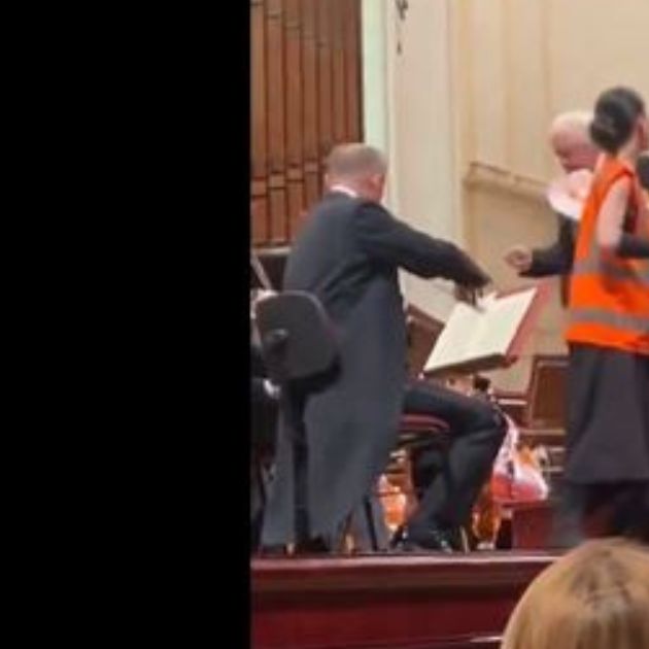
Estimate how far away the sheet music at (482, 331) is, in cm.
742.2
